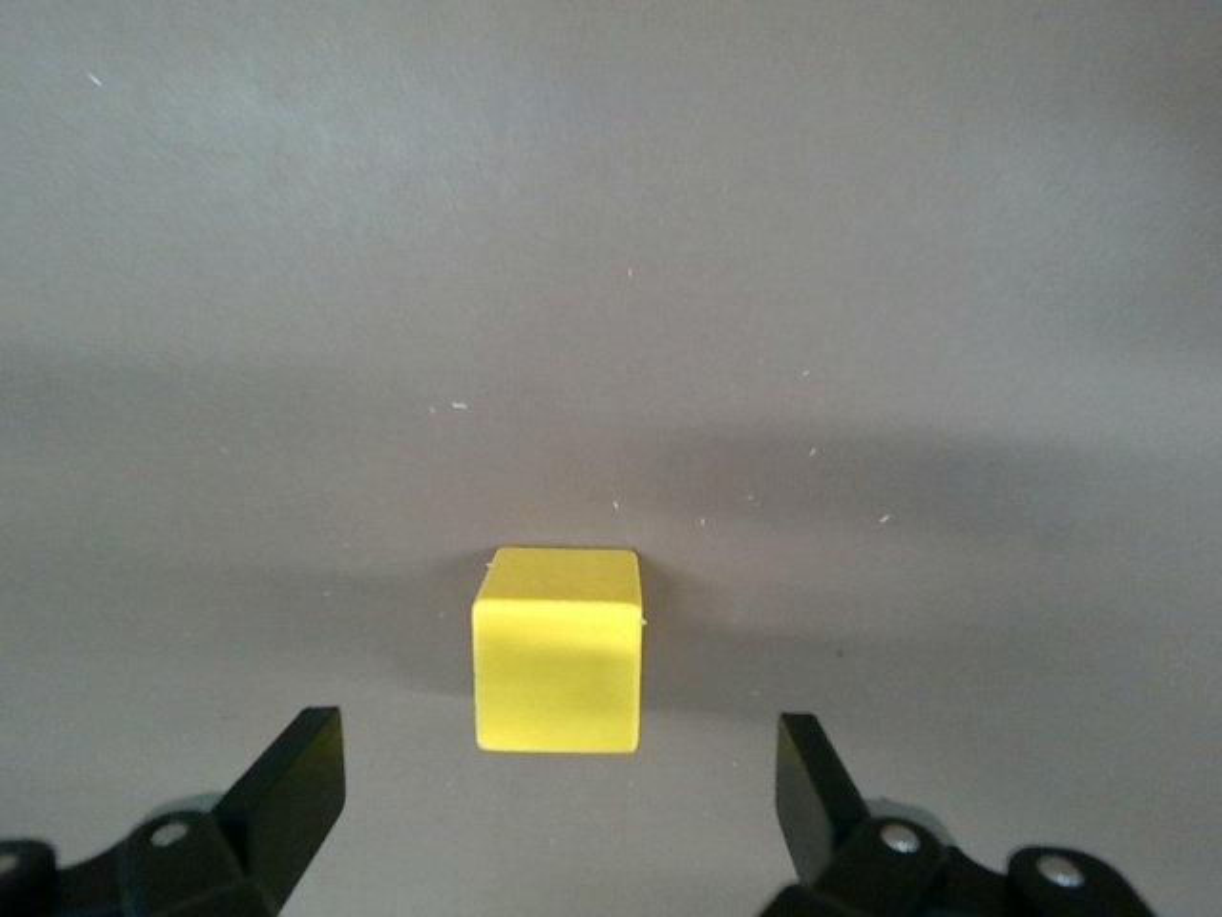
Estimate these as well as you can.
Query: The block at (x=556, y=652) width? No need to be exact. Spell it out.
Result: Fifty millimetres.
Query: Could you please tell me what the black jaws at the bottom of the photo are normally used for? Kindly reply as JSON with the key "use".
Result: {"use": "gripping and picking up objects"}
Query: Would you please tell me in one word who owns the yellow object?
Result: Unknown
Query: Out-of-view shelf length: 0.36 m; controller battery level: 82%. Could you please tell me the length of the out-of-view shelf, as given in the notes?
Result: The out-of-view shelf is listed as 0.36 m long.
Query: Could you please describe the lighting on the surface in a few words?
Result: Dim and uneven, with soft shadows.
